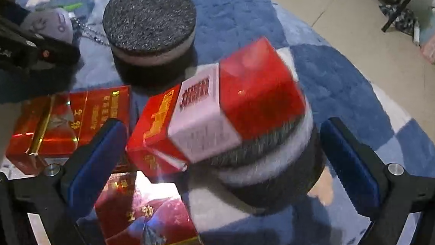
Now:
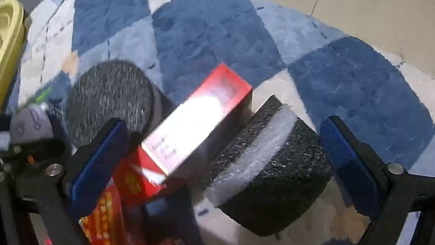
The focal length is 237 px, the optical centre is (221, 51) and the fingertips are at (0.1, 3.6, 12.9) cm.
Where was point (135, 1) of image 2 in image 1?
out of view
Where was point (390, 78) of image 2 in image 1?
[362, 84]
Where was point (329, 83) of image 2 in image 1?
[318, 68]
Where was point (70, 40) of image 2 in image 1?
out of view
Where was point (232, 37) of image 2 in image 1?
[251, 14]
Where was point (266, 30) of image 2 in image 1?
[278, 18]
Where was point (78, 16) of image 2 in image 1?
out of view
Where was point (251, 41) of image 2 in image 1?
[265, 21]
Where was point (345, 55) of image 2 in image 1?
[331, 56]
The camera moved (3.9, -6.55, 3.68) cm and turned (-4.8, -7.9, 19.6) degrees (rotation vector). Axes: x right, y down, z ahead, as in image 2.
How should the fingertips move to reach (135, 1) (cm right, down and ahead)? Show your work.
In image 1: out of view, so can't triangulate
Depth ≈ 27.1 cm
Right of the camera ≈ -10.6 cm
Down from the camera ≈ -6.0 cm
From the fingertips = (right, down, depth) − fingertips = (-10.6, -6.0, 27.1) − (0.1, 3.6, 12.9) = (-10.7, -9.6, 14.2) cm
Would the fingertips close on that exact spot? no
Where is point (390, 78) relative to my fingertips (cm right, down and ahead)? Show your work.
In image 1: (362, 84)
Lens distortion: too large to triangulate
Depth ≈ 16.4 cm
Right of the camera ≈ 14.4 cm
Down from the camera ≈ 2.4 cm
From the fingertips = (right, down, depth) − fingertips = (14.4, 2.4, 16.4) − (0.1, 3.6, 12.9) = (14.3, -1.2, 3.5) cm
Would the fingertips close on that exact spot? no
